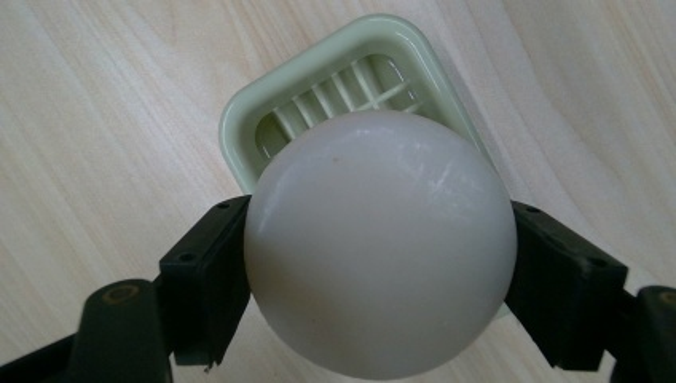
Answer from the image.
Quick one: the pale green basket at (x=239, y=133) or the white ball at (x=377, y=243), which is farther out from the camera?
A. the white ball
B. the pale green basket
=> B
What's the camera depth reading for the point at (x=112, y=56)?
A. 15.6cm
B. 7.2cm
=> A
So how far is the pale green basket at (x=239, y=133) from the point at (x=402, y=219)?
A. 7.8cm
B. 14.9cm
C. 4.0cm
D. 2.1cm
=> A
